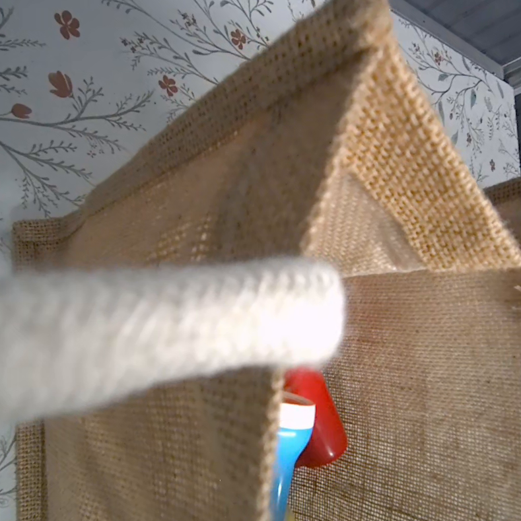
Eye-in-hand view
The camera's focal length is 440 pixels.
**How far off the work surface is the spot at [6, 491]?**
0 mm

